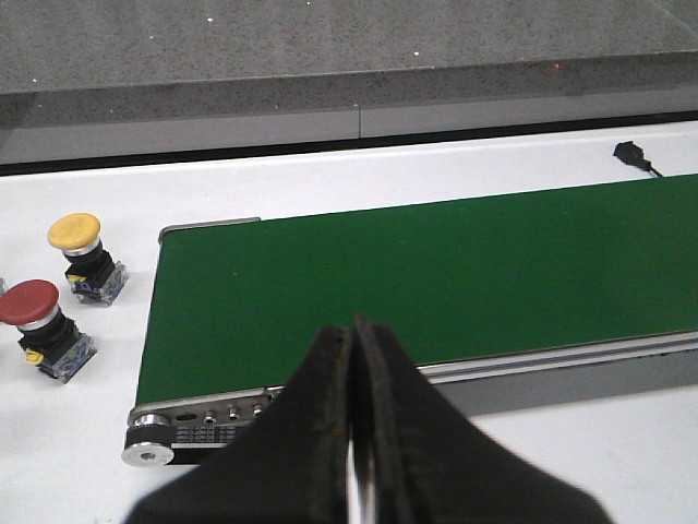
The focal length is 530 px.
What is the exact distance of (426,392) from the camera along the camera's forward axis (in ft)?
0.284

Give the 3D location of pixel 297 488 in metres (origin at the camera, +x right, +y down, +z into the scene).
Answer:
(-0.006, 0.028, 0.061)

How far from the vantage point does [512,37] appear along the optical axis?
1.962 feet

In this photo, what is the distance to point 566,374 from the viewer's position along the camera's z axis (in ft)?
1.187

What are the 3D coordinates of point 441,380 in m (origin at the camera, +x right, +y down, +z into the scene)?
(0.058, 0.091, 0.342)

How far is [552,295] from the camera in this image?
368mm

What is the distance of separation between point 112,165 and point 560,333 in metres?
0.493

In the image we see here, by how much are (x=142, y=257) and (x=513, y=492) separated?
0.485 metres

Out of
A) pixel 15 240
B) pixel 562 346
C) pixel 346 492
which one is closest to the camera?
pixel 346 492

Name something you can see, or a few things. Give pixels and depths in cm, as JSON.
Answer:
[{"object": "red-capped", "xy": [29, 306], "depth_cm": 36.0}]

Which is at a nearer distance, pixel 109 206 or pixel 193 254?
pixel 193 254

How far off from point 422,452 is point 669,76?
662 millimetres

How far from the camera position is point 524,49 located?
1.887 ft

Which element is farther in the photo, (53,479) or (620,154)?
(620,154)

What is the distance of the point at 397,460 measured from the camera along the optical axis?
0.069 metres

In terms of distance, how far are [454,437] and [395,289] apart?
0.992 feet

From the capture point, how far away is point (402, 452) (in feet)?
0.227

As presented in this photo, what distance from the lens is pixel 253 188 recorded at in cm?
56.7
